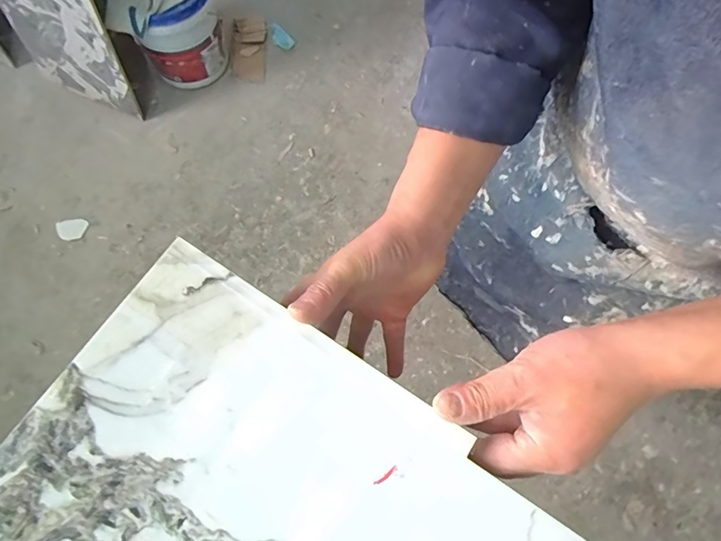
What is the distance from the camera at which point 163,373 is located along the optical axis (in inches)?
11.30

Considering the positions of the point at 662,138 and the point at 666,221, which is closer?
the point at 662,138

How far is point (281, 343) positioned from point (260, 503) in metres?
0.094

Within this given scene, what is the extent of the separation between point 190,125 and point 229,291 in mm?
1281

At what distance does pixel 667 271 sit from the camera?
411 millimetres

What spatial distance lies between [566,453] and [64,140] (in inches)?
63.78

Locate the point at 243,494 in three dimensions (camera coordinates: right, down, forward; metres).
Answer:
(-0.069, 0.132, 0.266)

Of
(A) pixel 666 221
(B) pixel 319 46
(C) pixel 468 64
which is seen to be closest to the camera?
(A) pixel 666 221

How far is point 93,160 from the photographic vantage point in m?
1.347

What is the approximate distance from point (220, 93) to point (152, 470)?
1415 millimetres

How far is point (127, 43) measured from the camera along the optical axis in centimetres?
134.4

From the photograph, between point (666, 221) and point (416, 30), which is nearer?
point (666, 221)

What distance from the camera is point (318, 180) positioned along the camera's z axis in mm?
1343

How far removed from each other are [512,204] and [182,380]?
0.429m

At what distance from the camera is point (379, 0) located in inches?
60.82

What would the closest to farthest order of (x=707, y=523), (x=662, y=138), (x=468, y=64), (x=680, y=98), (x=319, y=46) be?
(x=680, y=98) → (x=662, y=138) → (x=468, y=64) → (x=707, y=523) → (x=319, y=46)

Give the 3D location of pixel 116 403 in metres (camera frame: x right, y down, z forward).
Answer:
(-0.153, 0.083, 0.282)

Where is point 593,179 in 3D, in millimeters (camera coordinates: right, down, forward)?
(177, -69, 341)

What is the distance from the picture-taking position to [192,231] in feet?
4.140

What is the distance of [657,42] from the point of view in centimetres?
19.1

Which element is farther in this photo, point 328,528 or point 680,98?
point 328,528

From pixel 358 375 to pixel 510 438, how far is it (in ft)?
0.334

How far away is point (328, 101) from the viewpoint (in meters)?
1.434
